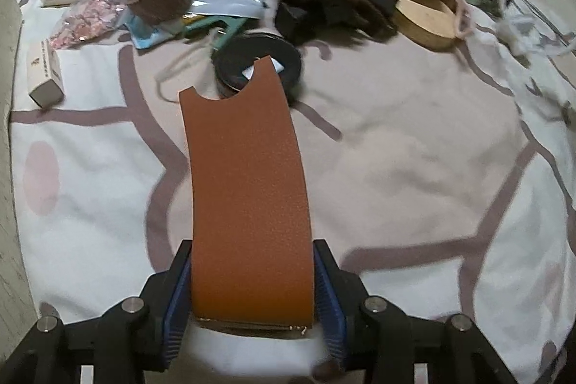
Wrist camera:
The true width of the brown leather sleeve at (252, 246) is 0.041m.
